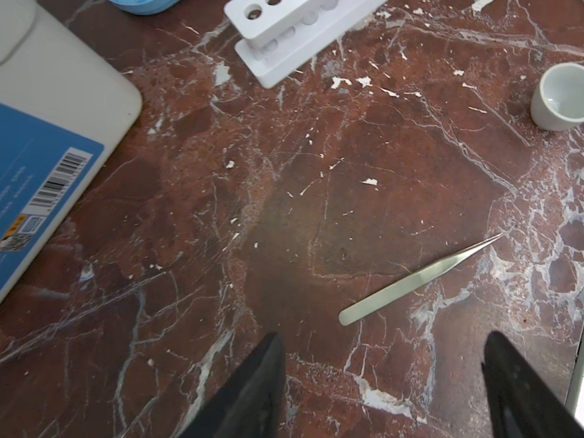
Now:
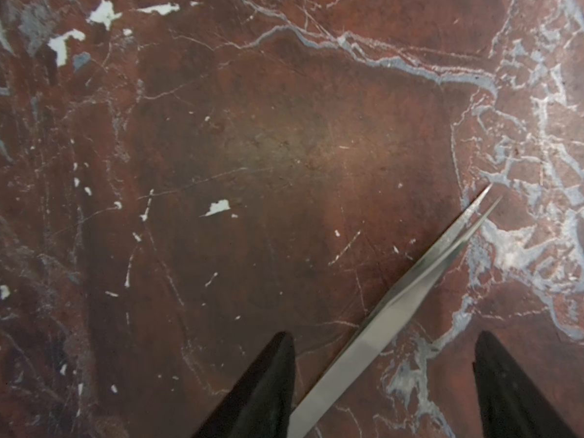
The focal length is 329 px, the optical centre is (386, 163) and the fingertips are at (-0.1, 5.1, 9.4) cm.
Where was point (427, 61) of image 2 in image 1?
[492, 170]
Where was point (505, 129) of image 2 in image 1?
[514, 214]
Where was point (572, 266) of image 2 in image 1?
[524, 290]
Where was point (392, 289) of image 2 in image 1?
[437, 261]
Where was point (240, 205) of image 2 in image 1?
[382, 186]
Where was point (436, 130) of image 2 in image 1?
[485, 199]
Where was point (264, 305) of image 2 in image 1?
[368, 239]
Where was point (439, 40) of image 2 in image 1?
[500, 165]
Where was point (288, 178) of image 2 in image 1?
[410, 186]
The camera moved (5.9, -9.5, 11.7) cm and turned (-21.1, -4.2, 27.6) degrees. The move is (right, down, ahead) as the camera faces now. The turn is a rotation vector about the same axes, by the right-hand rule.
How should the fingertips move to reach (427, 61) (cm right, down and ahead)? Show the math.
Match in image 1: (492, 170)
Lens distortion: small, but non-square pixels can throw off triangulation
Estimated depth ≈ 11.6 cm
Right of the camera ≈ 1.5 cm
Down from the camera ≈ -3.4 cm
From the fingertips = (right, down, depth) − fingertips = (1.5, -3.4, 11.6) − (-0.1, 5.1, 9.4) = (1.6, -8.5, 2.2) cm
Between the fingers? no
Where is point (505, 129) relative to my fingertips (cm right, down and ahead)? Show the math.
Match in image 1: (514, 214)
Lens distortion: small, but non-square pixels can throw off triangulation
Estimated depth ≈ 11.6 cm
Right of the camera = (x − centre x) × depth ÷ focal length = (505 − 386) × 11.6 ÷ 329 = 4.2 cm
Down from the camera = (y − centre y) × depth ÷ focal length = (129 − 163) × 11.6 ÷ 329 = -1.2 cm
From the fingertips = (right, down, depth) − fingertips = (4.2, -1.2, 11.6) − (-0.1, 5.1, 9.4) = (4.3, -6.3, 2.2) cm
Between the fingers? no
